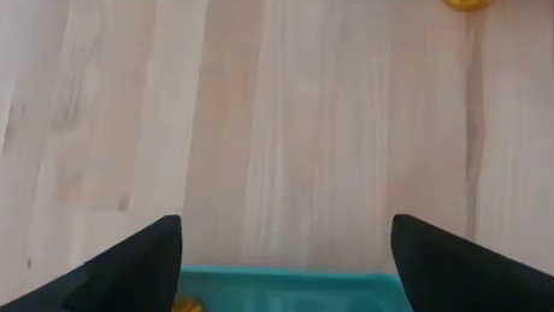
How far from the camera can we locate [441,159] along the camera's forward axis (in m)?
0.246

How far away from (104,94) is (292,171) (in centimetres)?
17.4

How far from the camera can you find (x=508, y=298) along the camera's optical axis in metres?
0.066

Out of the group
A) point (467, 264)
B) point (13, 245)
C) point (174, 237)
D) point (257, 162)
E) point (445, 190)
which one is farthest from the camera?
point (13, 245)

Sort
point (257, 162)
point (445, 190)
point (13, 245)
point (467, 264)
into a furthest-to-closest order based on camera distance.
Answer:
point (13, 245)
point (257, 162)
point (445, 190)
point (467, 264)

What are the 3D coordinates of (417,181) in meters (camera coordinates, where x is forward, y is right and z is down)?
(0.246, 0.086, 0.016)

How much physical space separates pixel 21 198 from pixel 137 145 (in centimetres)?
11.8

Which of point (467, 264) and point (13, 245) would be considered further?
point (13, 245)

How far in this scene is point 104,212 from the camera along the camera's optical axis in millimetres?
293

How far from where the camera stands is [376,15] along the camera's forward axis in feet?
0.909

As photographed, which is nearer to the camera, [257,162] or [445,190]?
[445,190]

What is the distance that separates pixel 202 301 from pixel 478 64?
236 mm

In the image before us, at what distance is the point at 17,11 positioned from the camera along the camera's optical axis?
363mm

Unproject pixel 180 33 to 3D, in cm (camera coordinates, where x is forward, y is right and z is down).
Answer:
(31.2, -7.9, -9.9)

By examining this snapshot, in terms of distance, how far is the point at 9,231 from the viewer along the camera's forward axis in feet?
1.018

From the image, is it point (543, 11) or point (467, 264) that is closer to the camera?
point (467, 264)

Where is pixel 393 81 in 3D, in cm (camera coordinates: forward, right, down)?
(26.4, 7.6, -4.9)

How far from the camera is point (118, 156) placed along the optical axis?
301mm

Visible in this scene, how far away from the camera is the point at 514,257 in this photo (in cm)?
22.5

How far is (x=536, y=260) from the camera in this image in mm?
222

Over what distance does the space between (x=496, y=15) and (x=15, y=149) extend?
1.265ft

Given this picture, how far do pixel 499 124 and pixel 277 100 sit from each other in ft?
0.460

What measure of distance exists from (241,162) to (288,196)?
0.139 feet
